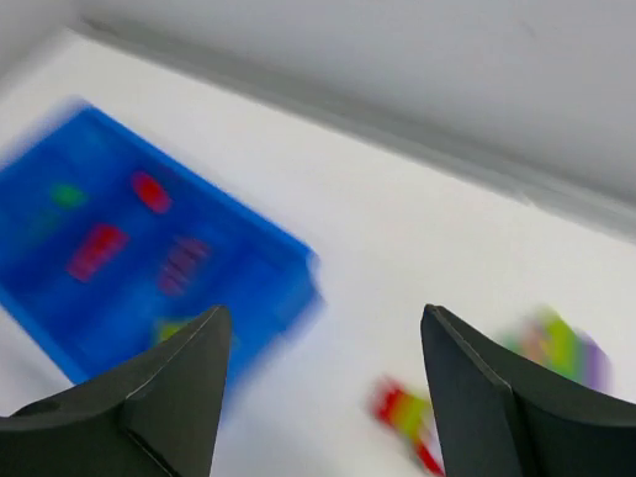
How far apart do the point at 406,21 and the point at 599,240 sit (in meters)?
0.29

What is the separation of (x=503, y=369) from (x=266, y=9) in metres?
0.58

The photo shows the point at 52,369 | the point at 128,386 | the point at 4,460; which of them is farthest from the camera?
the point at 52,369

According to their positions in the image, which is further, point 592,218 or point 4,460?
point 592,218

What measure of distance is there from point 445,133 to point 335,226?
0.586 feet

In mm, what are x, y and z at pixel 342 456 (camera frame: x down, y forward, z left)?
(181, 396, -20)

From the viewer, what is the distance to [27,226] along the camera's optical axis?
1.781 ft

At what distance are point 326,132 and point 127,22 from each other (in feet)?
1.32

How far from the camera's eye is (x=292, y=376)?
17.31 inches

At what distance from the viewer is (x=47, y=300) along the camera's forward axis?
50.5cm

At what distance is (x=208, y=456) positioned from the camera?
0.12m

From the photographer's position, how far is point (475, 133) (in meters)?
0.55

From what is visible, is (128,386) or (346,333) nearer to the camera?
(128,386)

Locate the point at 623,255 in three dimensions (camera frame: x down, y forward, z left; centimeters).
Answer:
(1.7, 46.3, -30.0)

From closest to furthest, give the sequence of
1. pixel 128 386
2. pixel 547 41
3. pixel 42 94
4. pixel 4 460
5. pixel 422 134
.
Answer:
pixel 4 460, pixel 128 386, pixel 547 41, pixel 422 134, pixel 42 94

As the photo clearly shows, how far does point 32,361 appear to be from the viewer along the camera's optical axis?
1.577ft

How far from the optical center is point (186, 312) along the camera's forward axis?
0.48m

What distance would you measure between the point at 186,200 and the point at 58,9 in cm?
51.6

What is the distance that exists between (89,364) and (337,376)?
0.23m

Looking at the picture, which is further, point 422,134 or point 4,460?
point 422,134

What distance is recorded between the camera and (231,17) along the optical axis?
626mm

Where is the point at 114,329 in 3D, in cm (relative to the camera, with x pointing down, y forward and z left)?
(9.0, 48.3, 20.2)

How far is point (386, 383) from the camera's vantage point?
1.395 feet
